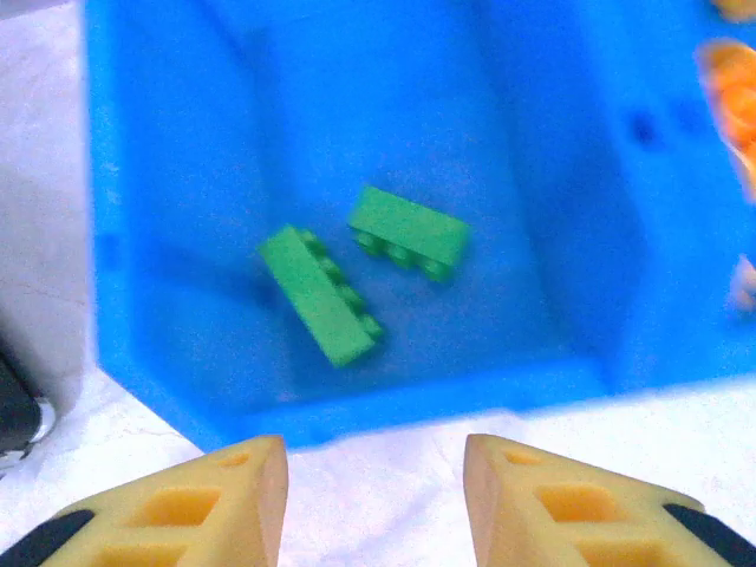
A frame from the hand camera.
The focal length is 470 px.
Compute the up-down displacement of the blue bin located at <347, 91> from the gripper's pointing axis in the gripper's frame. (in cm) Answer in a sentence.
Jog 5.7 centimetres up.

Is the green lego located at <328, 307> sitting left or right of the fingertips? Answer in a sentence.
It's left for the green lego located at <328, 307>.

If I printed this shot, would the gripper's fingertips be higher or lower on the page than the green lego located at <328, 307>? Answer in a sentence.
The gripper's fingertips are lower in the shot.

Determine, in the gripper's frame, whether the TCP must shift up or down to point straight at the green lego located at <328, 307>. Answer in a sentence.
The gripper should go down.

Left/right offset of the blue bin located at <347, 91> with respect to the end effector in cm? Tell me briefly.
About 1.3 centimetres to the left, I think.

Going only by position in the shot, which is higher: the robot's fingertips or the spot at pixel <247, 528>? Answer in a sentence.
In the shot, the robot's fingertips appear higher than the spot at pixel <247, 528>.

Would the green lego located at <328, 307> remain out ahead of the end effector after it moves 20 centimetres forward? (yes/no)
No

